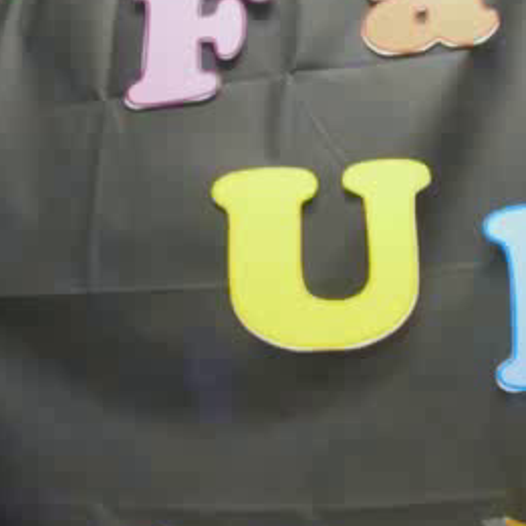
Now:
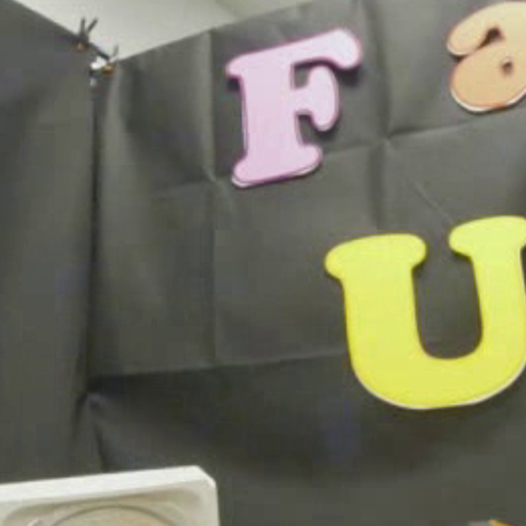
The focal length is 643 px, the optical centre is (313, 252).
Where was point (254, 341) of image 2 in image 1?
[130, 268]
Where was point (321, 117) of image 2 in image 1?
[224, 47]
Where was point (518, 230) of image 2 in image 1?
[415, 175]
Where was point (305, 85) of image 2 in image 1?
[213, 14]
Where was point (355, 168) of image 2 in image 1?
[254, 99]
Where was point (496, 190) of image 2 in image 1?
[396, 134]
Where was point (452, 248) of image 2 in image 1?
[345, 187]
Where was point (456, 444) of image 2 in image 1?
[333, 391]
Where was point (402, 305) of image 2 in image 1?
[287, 241]
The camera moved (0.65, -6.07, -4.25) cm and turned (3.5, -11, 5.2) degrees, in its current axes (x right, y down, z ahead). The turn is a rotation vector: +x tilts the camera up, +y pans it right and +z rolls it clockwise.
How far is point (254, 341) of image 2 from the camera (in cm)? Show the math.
Match in image 1: (130, 268)
Lens distortion: too large to triangulate
Estimated depth ~ 114.0 cm
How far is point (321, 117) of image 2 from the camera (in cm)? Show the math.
Match in image 1: (224, 47)
Lens distortion: too large to triangulate
Estimated depth ~ 124.0 cm
